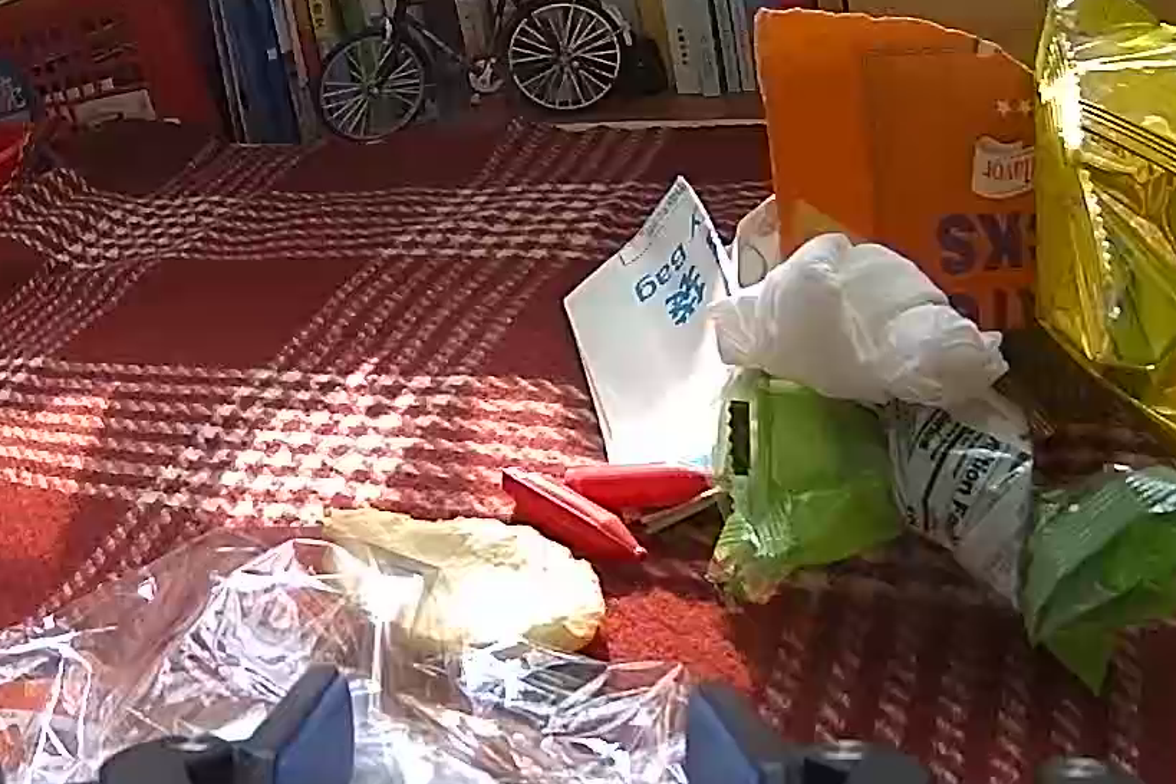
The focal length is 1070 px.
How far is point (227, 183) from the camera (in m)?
0.564
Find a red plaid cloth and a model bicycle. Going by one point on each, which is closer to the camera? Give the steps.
Red plaid cloth: pixel (173, 338), depth ~ 41.8 cm
Model bicycle: pixel (565, 46), depth ~ 56.4 cm
Comparison: 41.8 < 56.4
Closer to the camera: red plaid cloth
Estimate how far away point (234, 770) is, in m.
0.095
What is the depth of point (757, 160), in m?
0.461
